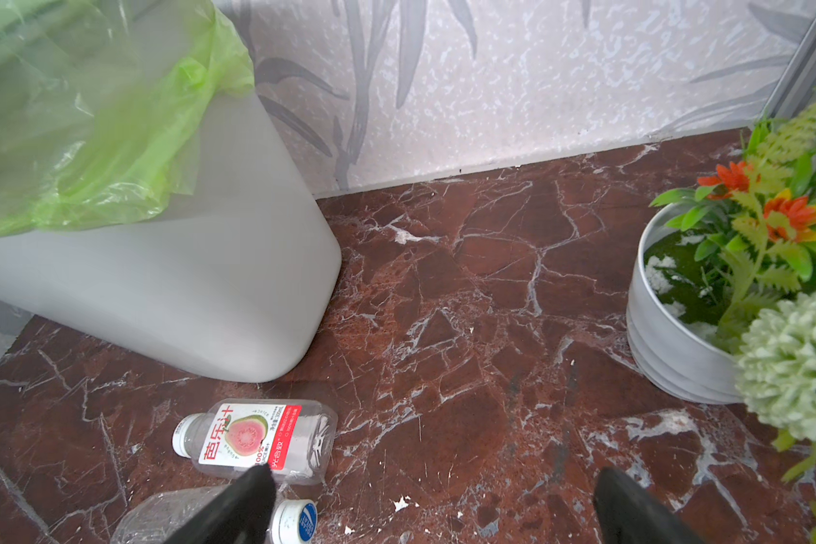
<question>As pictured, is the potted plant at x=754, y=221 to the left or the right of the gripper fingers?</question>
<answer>Right.</answer>
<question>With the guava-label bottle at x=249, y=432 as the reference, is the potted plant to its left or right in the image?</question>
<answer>Right.</answer>
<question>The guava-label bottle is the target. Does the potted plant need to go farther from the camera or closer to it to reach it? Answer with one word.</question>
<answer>Farther.</answer>
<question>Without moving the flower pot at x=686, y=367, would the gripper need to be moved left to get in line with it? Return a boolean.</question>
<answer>False</answer>
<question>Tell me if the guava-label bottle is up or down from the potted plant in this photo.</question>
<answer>Down.</answer>
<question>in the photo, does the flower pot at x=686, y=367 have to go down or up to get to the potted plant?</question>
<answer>Up.</answer>
